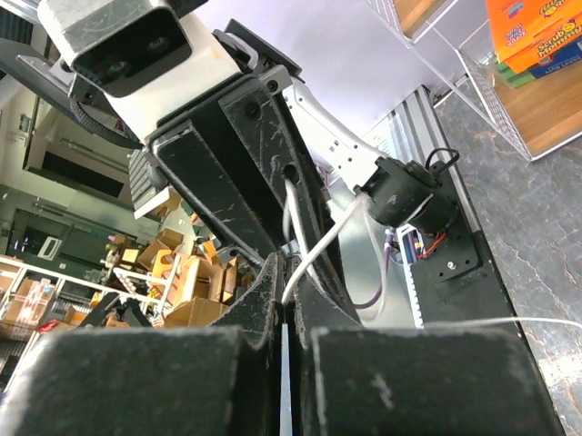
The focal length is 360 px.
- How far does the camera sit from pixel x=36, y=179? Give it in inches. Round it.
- It's roughly 168 in from the lens.
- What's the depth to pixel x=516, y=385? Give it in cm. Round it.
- 3 cm.
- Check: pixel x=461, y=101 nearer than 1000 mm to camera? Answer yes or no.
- yes
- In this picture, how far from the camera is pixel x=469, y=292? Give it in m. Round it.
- That's 0.45 m.
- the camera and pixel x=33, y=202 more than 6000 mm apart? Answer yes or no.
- no
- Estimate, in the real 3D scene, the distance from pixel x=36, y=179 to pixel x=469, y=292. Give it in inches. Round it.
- approx 200 in
